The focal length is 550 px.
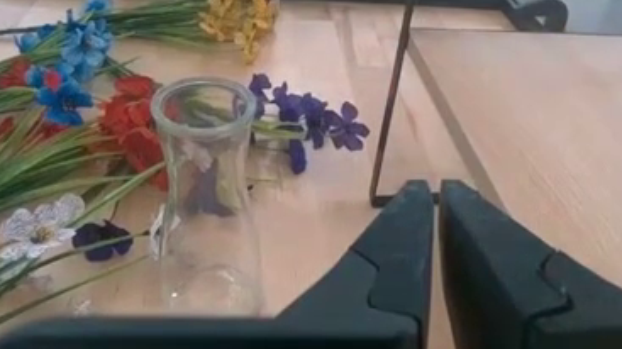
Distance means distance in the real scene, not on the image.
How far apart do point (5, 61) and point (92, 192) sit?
16.0 cm

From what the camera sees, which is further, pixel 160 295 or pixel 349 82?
pixel 349 82

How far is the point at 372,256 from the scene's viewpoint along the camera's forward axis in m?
0.074

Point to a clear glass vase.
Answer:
[209,187]

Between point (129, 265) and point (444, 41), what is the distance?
0.235 m

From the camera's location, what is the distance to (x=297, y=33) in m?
0.617

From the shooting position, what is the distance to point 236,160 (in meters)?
0.263

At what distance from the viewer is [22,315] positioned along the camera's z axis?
323 millimetres

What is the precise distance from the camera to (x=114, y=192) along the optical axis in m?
0.356

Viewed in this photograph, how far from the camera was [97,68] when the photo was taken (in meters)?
0.464

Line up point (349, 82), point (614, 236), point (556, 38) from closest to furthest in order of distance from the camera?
point (614, 236), point (556, 38), point (349, 82)

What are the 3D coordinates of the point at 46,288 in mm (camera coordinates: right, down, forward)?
(-146, 63, 333)

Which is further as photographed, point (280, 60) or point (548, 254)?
point (280, 60)

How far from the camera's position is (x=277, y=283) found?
1.172 ft

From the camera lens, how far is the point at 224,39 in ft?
1.921

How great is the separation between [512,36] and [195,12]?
37.6 centimetres

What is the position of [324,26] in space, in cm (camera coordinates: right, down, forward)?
(1.7, -17.4, 63.2)

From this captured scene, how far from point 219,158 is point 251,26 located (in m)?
0.363
